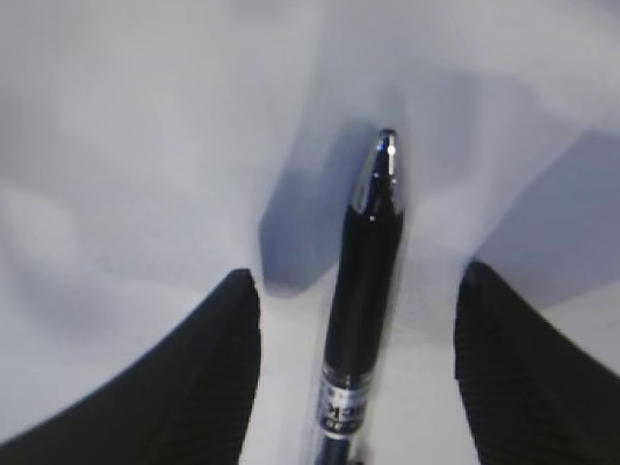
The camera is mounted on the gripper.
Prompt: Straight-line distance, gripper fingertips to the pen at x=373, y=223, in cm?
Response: That's about 2.1 cm.

